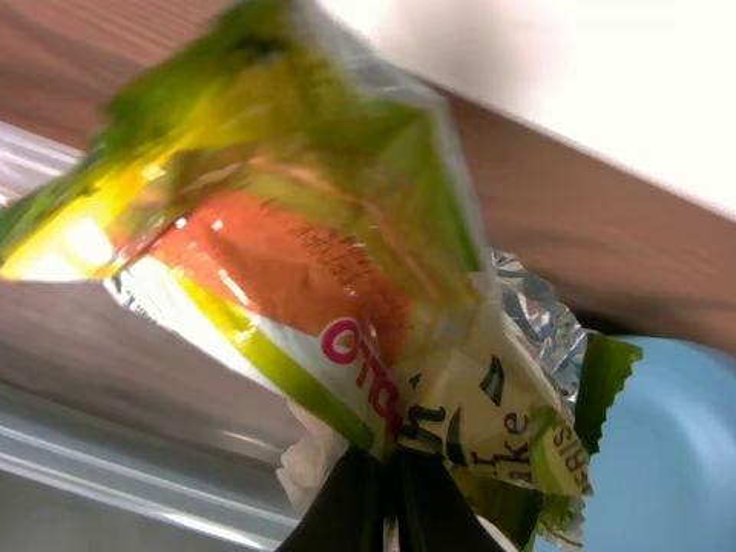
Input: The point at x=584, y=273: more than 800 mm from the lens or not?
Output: No.
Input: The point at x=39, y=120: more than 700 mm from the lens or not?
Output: No.
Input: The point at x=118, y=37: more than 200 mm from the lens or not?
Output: Yes.
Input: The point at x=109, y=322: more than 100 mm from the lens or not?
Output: Yes.
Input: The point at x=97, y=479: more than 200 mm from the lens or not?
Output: Yes.
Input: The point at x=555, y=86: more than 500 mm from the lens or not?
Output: No.
